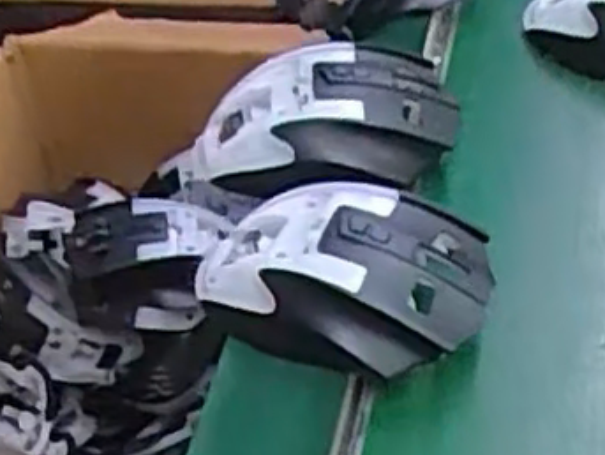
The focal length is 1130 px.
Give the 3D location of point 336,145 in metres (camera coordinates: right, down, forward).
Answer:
(0.014, -0.034, 0.474)

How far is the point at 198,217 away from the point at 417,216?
314 millimetres

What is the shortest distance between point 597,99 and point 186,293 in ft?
0.945

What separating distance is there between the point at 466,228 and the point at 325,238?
0.056m

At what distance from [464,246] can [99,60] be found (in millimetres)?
485

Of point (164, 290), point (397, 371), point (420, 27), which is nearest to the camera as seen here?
point (397, 371)

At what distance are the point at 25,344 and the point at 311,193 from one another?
370mm

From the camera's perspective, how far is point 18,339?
29.60 inches

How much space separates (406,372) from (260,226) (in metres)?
0.083

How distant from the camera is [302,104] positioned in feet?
1.601

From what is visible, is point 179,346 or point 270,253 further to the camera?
point 179,346

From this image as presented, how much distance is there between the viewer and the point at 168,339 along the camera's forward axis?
0.723 m

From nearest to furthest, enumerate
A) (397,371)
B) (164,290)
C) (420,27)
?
(397,371) < (420,27) < (164,290)

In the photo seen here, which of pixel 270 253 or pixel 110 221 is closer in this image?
pixel 270 253

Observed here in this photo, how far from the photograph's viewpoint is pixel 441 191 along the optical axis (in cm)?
48.4

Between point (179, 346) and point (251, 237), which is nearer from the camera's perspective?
point (251, 237)

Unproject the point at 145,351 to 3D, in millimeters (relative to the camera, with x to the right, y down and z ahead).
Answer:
(-101, 81, 733)

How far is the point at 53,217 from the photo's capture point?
75.4 cm

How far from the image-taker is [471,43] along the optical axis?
23.76 inches

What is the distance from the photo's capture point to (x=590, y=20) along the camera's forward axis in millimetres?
539

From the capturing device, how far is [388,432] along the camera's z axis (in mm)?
407

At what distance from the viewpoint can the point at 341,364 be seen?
0.411 metres

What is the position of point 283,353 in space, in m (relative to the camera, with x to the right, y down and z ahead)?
(-0.007, 0.048, 0.430)
